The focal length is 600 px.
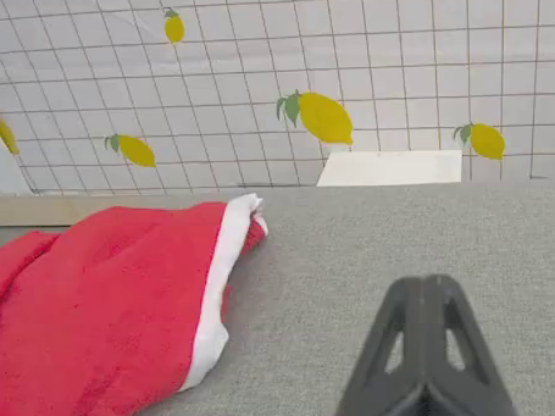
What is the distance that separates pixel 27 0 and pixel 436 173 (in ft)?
2.194

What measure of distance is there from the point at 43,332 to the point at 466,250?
9.08 inches

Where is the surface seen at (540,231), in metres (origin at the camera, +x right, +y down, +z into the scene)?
(0.167, 0.013, 0.355)

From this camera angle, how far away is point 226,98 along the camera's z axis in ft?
3.285

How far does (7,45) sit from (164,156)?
0.934ft

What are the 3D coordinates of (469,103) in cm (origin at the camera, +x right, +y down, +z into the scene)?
(29.3, -16.5, 88.8)

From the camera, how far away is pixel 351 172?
92.2 centimetres

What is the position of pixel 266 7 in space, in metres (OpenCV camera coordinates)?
(-0.011, -0.290, 0.901)

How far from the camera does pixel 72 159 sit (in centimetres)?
115.4

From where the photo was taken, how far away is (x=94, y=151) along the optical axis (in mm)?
1132

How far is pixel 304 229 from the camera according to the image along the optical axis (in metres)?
0.417

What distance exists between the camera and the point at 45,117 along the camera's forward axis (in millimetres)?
1120

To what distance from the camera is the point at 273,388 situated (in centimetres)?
29.2

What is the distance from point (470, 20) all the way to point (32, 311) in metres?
0.721

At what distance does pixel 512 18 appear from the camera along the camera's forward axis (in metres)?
0.807

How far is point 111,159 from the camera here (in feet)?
3.711
